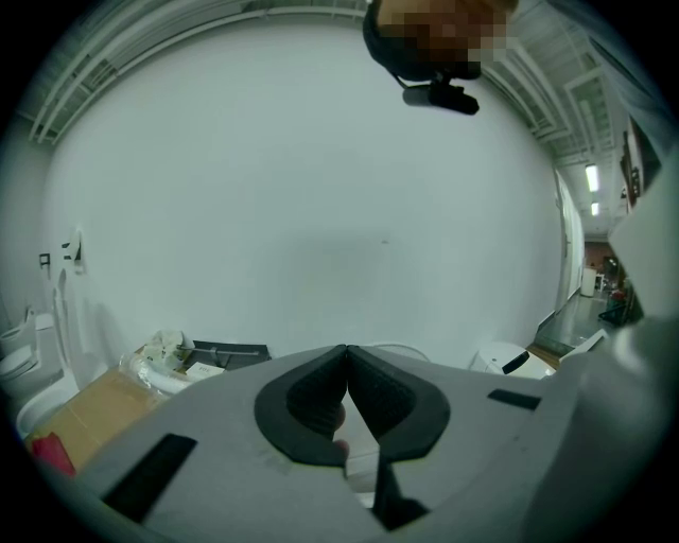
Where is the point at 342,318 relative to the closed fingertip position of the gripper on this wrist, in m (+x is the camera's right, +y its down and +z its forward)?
(-0.001, 0.103, 0.395)

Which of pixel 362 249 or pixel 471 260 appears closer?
pixel 362 249

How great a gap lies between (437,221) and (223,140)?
829mm

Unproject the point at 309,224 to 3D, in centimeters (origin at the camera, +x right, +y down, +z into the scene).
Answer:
(-9.2, -13.8, 46.4)

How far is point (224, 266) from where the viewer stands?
1.415ft

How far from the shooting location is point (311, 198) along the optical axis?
0.46 m

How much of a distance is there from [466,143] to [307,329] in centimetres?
110.1

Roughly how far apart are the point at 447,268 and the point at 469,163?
53.7 centimetres

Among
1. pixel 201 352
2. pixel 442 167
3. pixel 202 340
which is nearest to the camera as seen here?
pixel 201 352

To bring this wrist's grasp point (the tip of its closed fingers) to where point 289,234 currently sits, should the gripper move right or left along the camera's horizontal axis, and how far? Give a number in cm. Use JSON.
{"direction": "left", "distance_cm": 15.9}

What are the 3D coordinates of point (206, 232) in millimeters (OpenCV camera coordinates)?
(-420, -118, 412)

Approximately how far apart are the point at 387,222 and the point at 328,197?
20.7cm

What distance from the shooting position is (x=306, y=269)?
1.553ft

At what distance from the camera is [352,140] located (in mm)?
464

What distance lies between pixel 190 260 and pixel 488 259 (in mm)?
1206

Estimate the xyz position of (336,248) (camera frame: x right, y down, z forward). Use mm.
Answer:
(-10, -66, 483)

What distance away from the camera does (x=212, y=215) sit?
41.2 centimetres

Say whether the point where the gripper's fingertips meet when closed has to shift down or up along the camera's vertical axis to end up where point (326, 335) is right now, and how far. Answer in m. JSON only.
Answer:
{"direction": "down", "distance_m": 0.161}

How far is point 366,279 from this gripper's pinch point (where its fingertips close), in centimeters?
40.4

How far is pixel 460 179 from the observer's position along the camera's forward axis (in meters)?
0.55

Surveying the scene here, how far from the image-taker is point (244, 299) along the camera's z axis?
0.45 m

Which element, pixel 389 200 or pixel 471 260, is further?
pixel 471 260

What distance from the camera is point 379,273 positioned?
0.51 meters

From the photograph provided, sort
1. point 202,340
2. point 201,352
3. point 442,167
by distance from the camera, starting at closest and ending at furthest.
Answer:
point 201,352
point 202,340
point 442,167

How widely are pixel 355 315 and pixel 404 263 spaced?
0.24m

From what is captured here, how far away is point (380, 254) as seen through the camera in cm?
50.8
